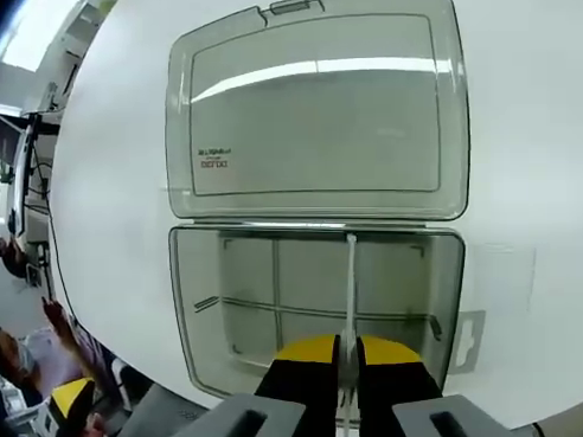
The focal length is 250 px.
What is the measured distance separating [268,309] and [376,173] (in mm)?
120

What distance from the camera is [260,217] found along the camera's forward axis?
129mm

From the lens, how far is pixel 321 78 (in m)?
0.11

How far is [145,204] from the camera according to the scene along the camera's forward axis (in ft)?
0.74

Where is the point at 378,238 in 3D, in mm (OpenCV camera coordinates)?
(53, 12, 145)

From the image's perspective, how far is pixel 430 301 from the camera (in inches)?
5.22

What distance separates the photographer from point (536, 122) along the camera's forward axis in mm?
104

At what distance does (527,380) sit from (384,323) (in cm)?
14.8

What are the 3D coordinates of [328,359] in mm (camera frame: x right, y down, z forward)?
(12, 52, 81)

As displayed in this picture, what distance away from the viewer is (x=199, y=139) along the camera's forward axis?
14.0cm

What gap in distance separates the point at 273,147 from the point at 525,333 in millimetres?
214

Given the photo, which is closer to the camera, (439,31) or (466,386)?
(439,31)

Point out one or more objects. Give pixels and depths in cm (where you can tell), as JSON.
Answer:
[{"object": "white table", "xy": [557, 149]}, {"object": "divider", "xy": [350, 291]}, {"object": "cross wall", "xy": [296, 315], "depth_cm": 16.4}]

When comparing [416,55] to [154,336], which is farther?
[154,336]

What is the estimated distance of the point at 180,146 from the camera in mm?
141

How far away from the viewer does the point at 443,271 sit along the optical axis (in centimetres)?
13.0

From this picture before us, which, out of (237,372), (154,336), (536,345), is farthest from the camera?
(154,336)

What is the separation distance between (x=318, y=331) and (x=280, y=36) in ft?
0.60
